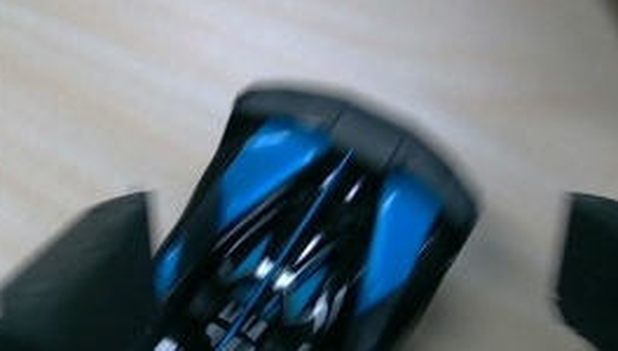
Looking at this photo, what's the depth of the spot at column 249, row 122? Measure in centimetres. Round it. About 13 centimetres.
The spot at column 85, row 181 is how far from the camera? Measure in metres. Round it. About 0.17 metres.
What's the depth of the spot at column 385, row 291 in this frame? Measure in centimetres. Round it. About 11 centimetres.
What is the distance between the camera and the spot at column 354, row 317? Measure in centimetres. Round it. About 11 centimetres.
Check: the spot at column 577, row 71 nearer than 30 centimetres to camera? Yes.
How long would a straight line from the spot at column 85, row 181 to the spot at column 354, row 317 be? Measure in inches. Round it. About 4 inches.
